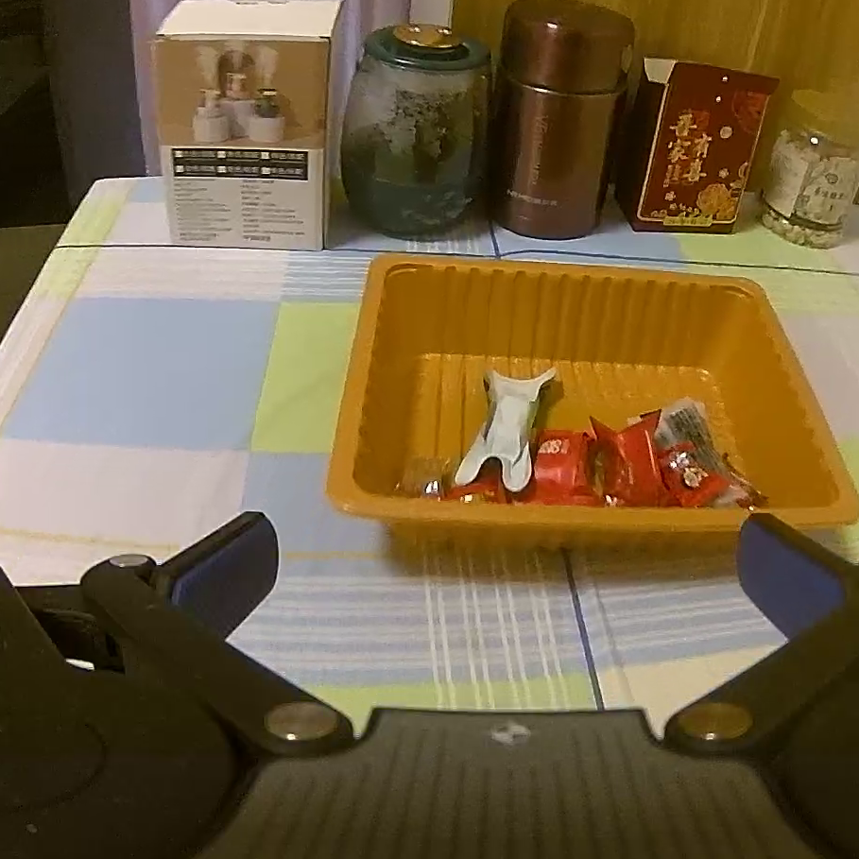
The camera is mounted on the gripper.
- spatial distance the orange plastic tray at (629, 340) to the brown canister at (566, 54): 234 millimetres.
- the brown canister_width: 104 millimetres.
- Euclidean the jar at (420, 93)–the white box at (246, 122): 134 millimetres.
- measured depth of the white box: 482 millimetres.
